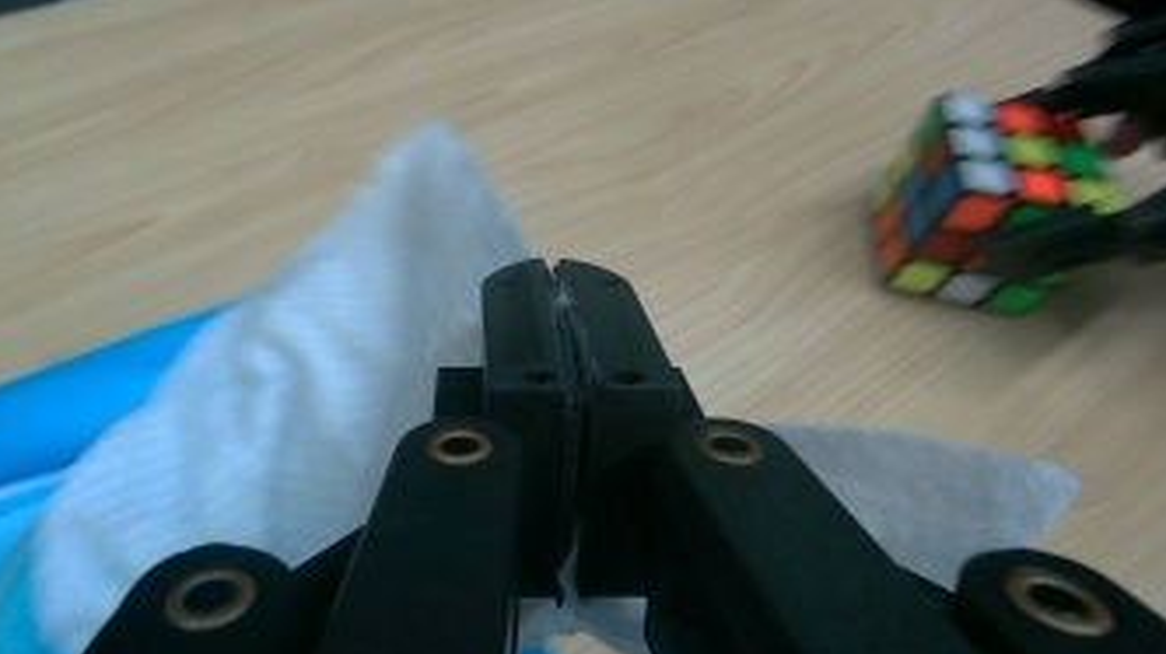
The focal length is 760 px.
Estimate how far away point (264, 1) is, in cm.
43.2
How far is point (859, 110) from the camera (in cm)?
39.1
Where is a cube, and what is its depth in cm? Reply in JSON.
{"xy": [996, 166], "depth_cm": 26.6}
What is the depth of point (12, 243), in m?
0.301
